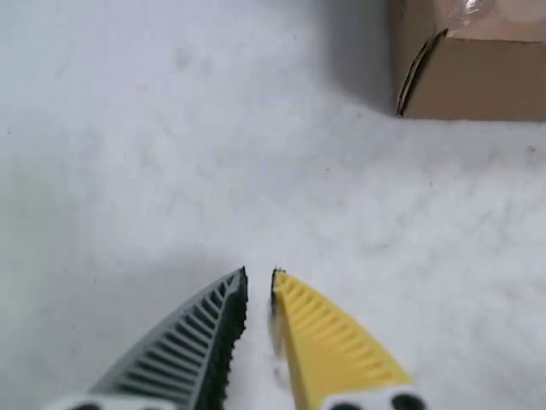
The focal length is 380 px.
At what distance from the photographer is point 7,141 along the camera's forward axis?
179 mm

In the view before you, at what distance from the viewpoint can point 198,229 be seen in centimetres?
16.3

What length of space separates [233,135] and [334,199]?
0.055 metres

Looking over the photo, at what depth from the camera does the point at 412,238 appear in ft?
0.522

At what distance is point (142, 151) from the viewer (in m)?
0.175

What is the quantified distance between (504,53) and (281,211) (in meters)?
0.100

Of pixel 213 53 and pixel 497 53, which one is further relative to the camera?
pixel 213 53

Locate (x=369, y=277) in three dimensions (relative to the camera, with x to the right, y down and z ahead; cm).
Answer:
(3.8, 2.9, 15.5)

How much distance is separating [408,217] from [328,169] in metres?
0.039

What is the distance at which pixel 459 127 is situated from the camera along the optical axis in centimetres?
17.4

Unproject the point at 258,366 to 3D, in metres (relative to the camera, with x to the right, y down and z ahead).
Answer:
(-0.006, 0.060, 0.145)

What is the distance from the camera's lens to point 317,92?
0.596 feet

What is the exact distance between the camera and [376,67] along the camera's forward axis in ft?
0.606

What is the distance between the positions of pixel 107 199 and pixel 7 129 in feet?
0.208

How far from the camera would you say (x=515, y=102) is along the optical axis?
0.531 ft

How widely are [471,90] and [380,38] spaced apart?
0.056 m

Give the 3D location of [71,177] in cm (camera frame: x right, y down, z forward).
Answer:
(-9.1, -1.3, 17.3)

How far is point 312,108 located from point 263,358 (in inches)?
4.33

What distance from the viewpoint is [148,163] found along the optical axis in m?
0.173
